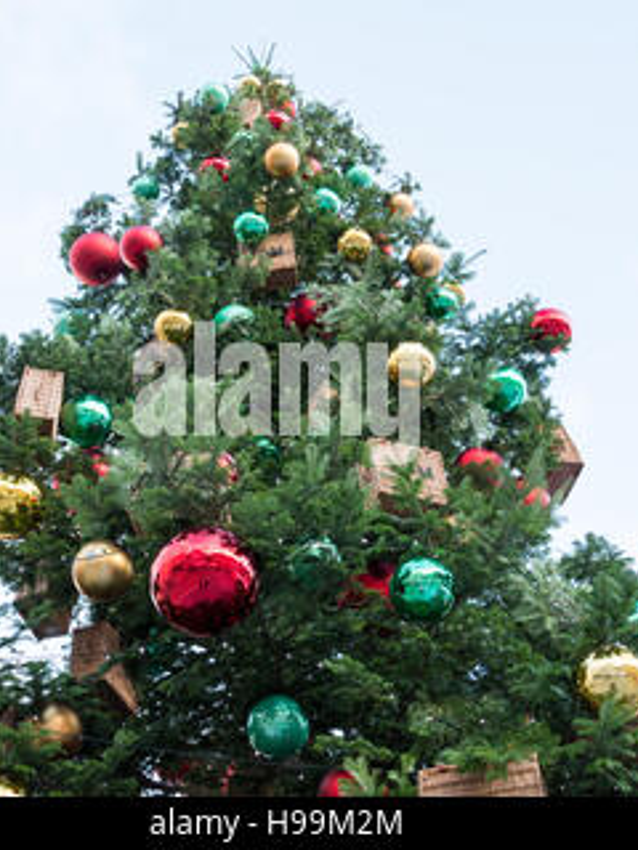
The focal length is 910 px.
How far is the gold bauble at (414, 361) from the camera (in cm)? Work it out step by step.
Edges: (387, 363), (436, 363)
True size ≈ 28.2 cm
Size in the image = 436 − 387 = 49 px
Distance = focal length × true size ÷ size in the image = 910 × 28.2 ÷ 49 = 523.7 cm
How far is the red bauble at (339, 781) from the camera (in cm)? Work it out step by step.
Edges: (319, 784), (356, 784)
True size ≈ 16.2 cm
Size in the image = 356 − 319 = 37 px
Distance = focal length × true size ÷ size in the image = 910 × 16.2 ÷ 37 = 398.4 cm
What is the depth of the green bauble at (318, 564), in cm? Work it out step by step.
Edges: (288, 561), (341, 561)
True size ≈ 23.2 cm
Size in the image = 341 − 288 = 53 px
Distance = focal length × true size ÷ size in the image = 910 × 23.2 ÷ 53 = 398.3 cm
